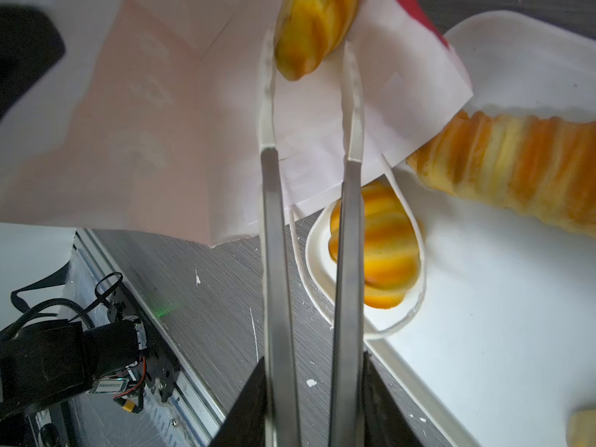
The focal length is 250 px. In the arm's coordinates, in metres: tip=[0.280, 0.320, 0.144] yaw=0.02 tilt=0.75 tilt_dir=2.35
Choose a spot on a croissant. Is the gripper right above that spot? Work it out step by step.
Croissant: pixel (380, 247)
Where the gripper would land: (390, 305)
Gap right in the image ≈ 0.003 m
Gap up in the image ≈ 0.040 m
Image right, in the arm's axes = (cos(yaw), sin(yaw)) = (cos(0.02), sin(0.02)) = (1.000, 0.020)
Image up, in the arm's axes = (-sin(yaw), cos(yaw)) = (-0.020, 1.000)
Move = gap right × image right + gap up × image up = 0.003 × (1.000, 0.020) + 0.040 × (-0.020, 1.000) = (0.002, 0.040) m
New position = tip + move = (0.280, 0.320) + (0.002, 0.040) = (0.282, 0.360) m
Length of the move = √(0.002² + 0.040²) = 0.040 m
Lined up (within 0.02 m)? 0.040 ≥ 0.02, so no
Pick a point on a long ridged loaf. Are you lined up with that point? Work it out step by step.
Long ridged loaf: pixel (555, 185)
Where the gripper would land: (390, 305)
Gap right in the image ≈ 0.090 m
Gap up in the image ≈ 0.071 m
Image right, in the arm's axes = (cos(yaw), sin(yaw)) = (cos(0.02), sin(0.02)) = (1.000, 0.020)
Image up, in the arm's axes = (-sin(yaw), cos(yaw)) = (-0.020, 1.000)
Move = gap right × image right + gap up × image up = 0.090 × (1.000, 0.020) + 0.071 × (-0.020, 1.000) = (0.089, 0.073) m
New position = tip + move = (0.280, 0.320) + (0.089, 0.073) = (0.369, 0.393) m
Length of the move = √(0.089² + 0.073²) = 0.115 m
Lined up (within 0.02 m)? 0.115 ≥ 0.02, so no
